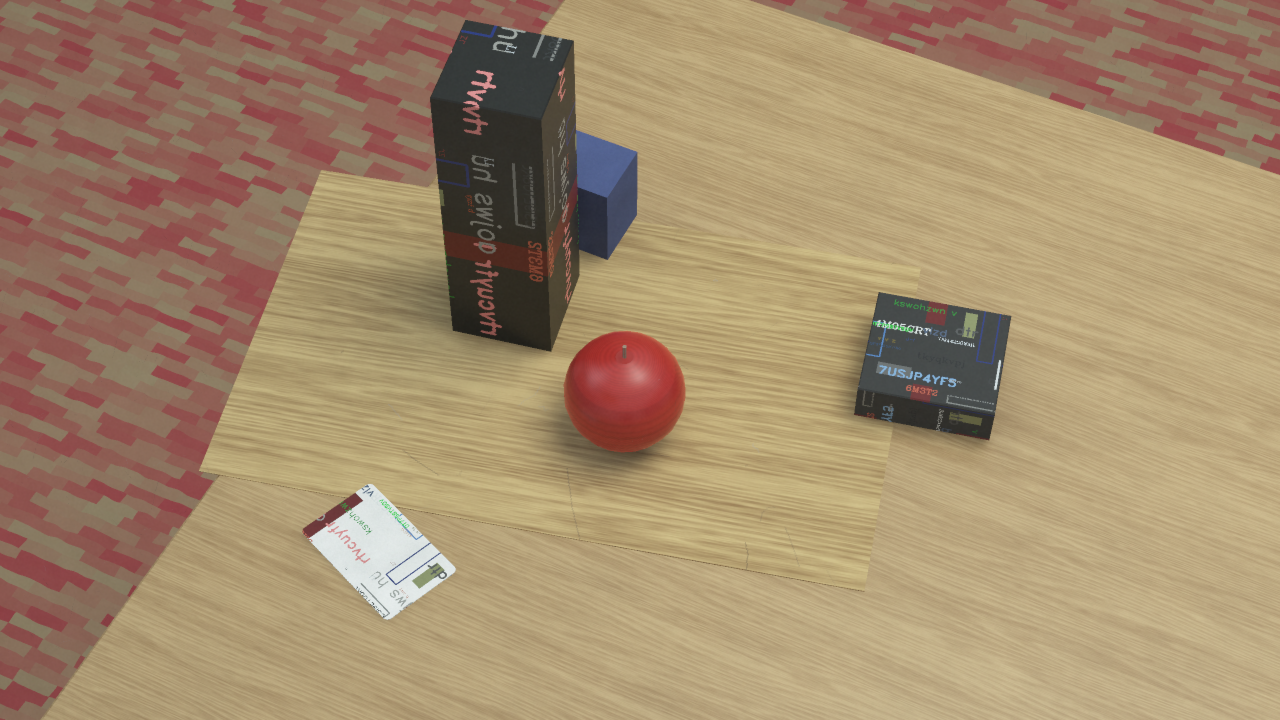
Out of the box at (508,182) and pixel (427,75), the one further from the camera is pixel (427,75).
The z-distance from the camera to pixel (681,393) is 1.36 meters.
The range from the camera to pixel (372,58) is 2.87 meters.
The range from the camera to pixel (546,421) is 1.40 meters.
From the viewpoint of this photo, the card at (378,551) is 1.34 meters away.
Pixel (583,58) is at a depth of 1.60 meters.
The z-distance from the camera to pixel (411,525) is 1.35 meters.
The estimated depth of pixel (961,418) from the camera is 1.38 meters.
